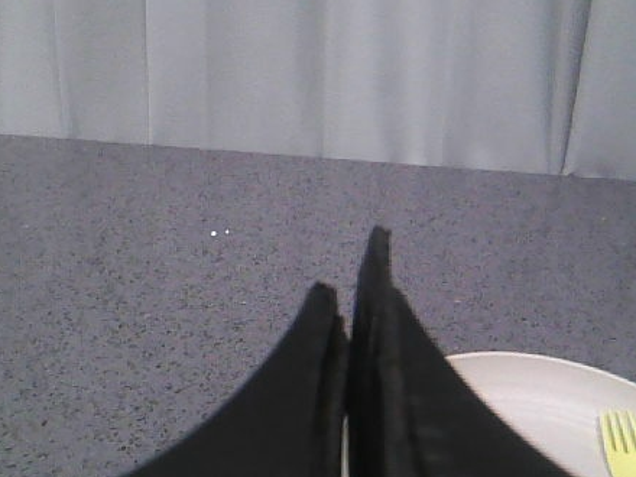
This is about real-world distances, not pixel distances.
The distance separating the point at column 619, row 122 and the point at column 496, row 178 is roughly 141 mm.
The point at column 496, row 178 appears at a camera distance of 742 mm.
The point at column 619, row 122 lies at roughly 723 mm from the camera.
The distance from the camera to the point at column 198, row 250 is 578 mm.
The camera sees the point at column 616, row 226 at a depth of 655 mm.
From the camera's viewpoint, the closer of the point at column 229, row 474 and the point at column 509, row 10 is the point at column 229, row 474.
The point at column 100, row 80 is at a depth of 739 mm.
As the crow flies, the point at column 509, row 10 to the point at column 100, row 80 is 423 mm.
